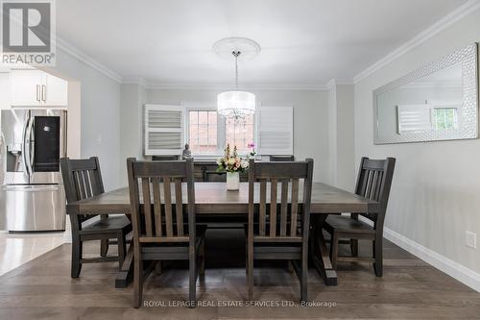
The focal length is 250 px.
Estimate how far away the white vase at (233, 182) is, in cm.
248.8
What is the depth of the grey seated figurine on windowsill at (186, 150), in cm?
414.5
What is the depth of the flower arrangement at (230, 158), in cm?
247.1
